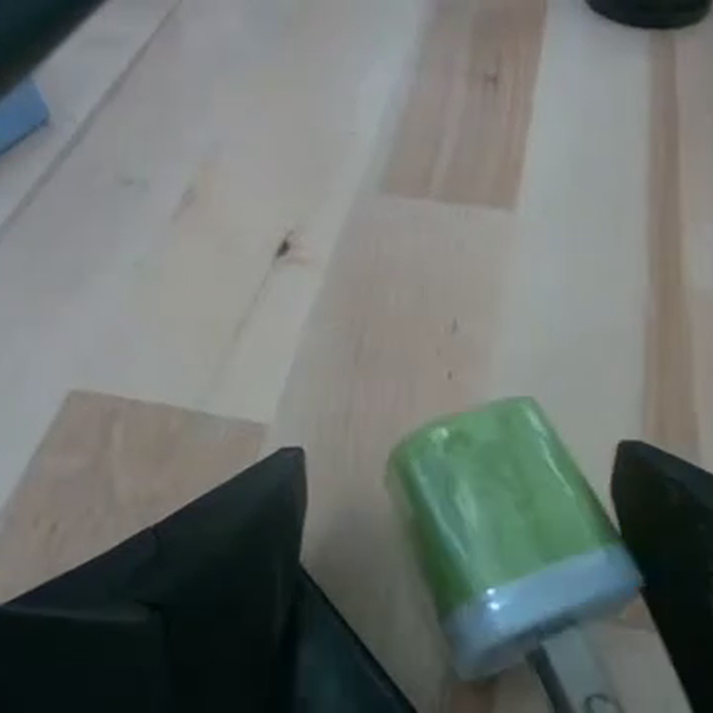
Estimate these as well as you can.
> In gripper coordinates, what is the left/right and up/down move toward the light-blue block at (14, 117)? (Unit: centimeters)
left 12.4 cm, then up 5.9 cm
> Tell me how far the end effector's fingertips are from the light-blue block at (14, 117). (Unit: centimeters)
17.0 cm
